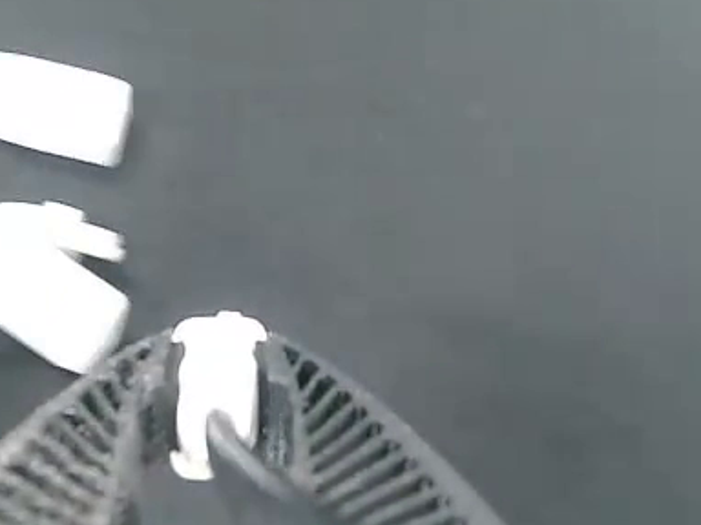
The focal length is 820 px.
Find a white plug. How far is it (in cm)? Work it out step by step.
Location: (33, 102)
Endpoints: (27, 146), (48, 61)
Size in pixels = √((48 − 27)² + (146 − 61)²) = 88 px
Physical size ≈ 3.2 cm
Distance from the camera = focal length × physical size / size in pixels = 820 × 3.2 / 88 = 29.8 cm
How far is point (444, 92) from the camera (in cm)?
35.1
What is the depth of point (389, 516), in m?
0.09
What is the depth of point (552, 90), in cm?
36.1
